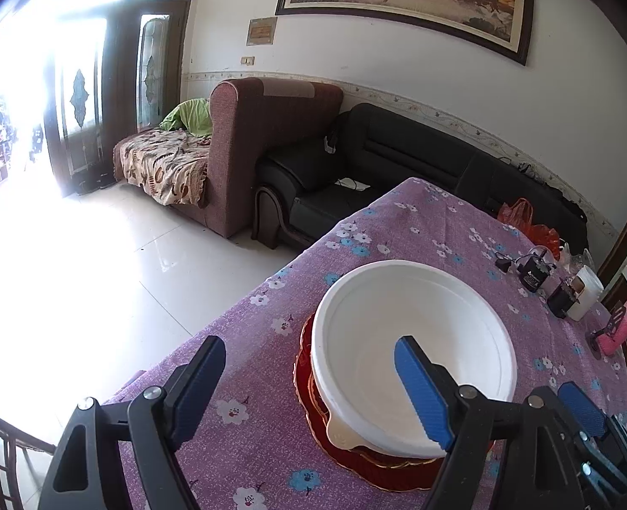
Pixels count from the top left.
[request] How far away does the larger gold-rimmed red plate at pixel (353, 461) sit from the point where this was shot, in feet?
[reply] 0.4 ft or so.
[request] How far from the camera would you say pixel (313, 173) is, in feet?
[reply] Pixel (313, 173) sits about 4.3 ft away.
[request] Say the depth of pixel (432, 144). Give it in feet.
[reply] Somewhere near 4.4 ft.
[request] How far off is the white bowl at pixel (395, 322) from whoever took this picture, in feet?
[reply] Estimated at 0.7 ft.
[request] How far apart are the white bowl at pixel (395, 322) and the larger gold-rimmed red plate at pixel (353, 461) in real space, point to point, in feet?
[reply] It comes to 0.4 ft.
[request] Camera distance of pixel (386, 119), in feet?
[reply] 4.7 ft.
